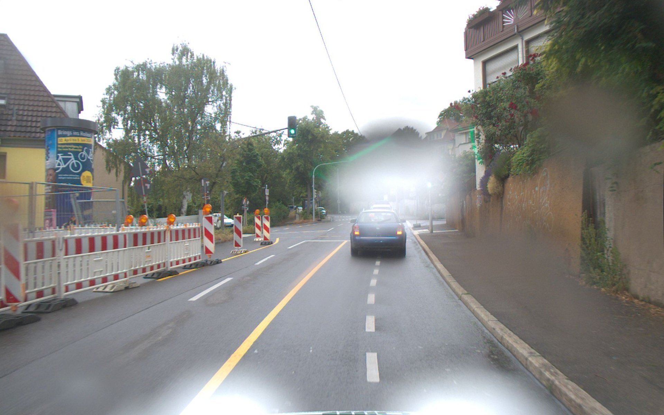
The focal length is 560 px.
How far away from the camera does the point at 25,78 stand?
29738 mm

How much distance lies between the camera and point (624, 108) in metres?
7.96

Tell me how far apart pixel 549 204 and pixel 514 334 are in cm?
729

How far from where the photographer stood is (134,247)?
11.2 m

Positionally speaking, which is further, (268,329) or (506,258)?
(506,258)

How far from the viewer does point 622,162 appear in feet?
29.7

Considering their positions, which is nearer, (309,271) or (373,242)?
(309,271)

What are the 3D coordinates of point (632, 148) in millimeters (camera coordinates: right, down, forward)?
(4735, -844, 8958)

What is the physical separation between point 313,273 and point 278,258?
395cm

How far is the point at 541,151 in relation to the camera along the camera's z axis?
14010 mm

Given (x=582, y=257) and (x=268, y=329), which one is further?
(x=582, y=257)

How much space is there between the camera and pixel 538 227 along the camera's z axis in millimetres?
13849

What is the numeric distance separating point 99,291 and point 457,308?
643 centimetres

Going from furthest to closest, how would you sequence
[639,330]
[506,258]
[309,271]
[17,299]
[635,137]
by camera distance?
[506,258] > [309,271] > [635,137] > [17,299] > [639,330]

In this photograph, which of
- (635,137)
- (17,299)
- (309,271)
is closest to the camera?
(17,299)

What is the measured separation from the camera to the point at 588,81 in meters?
9.42

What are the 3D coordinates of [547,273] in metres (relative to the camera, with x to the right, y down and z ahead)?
(4.42, 1.39, 11.75)

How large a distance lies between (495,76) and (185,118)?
66.1ft

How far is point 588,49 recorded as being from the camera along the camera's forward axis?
6355 mm

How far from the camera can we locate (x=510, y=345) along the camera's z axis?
6.24 meters

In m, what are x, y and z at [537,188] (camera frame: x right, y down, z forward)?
(5.07, -0.38, 14.16)

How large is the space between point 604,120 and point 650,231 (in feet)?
7.96

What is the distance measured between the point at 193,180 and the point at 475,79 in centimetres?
1409
